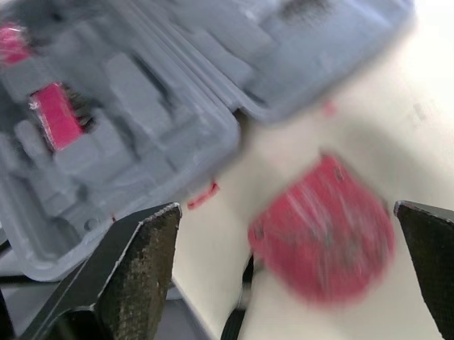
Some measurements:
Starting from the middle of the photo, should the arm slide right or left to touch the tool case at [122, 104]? left
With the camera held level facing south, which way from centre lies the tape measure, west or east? west
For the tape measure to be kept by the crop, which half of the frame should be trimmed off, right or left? left
